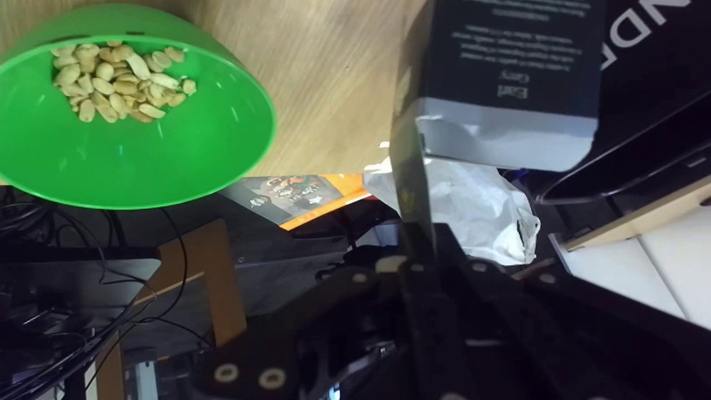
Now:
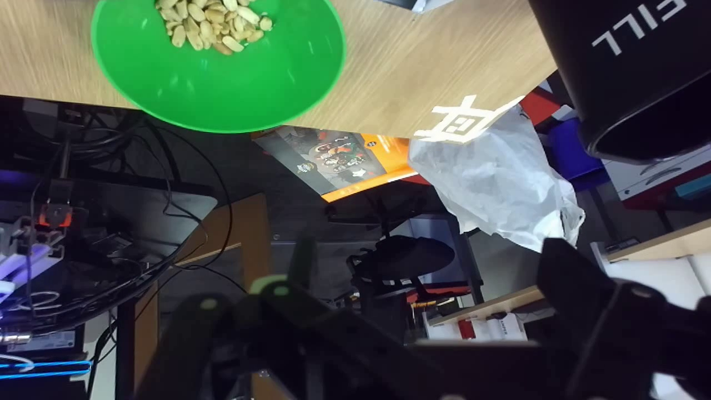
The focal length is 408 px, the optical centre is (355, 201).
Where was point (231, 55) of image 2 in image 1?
[152, 123]
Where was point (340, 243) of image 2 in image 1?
[308, 257]
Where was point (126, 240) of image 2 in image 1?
[63, 314]
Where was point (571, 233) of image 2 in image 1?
[529, 241]
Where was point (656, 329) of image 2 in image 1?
on the gripper
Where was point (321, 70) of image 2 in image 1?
[252, 132]
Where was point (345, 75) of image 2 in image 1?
[283, 125]
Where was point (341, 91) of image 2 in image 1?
[282, 140]
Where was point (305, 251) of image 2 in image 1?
on the gripper
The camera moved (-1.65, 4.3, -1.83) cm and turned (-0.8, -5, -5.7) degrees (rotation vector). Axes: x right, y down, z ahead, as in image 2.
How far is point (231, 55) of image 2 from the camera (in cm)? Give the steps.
Match in image 1: (152, 123)
Lens distortion: small
With the camera's turn undone = (152, 123) rotated by (0.8, 5, 5.7) degrees = (203, 103)
Disparity in y = 103 - 55 = 48 px
Pixels from centre = 103 - 201 = -98 px
Depth = (focal length * move down - pixels from centre * move ahead) / disparity = (408 * 4.3 - (-98) * (-1.83)) / 48 = (1754.4 - 179.34) / 48 = 1575.06 / 48 = 32.8 cm
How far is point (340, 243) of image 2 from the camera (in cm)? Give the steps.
Match in image 1: (308, 257)
Lens distortion: small
With the camera's turn undone = (308, 257) rotated by (0.8, 5, 5.7) degrees = (339, 248)
Disparity in y = 248 - 243 = 5 px, too small to triangulate
Depth by eye ~ 317.5 cm
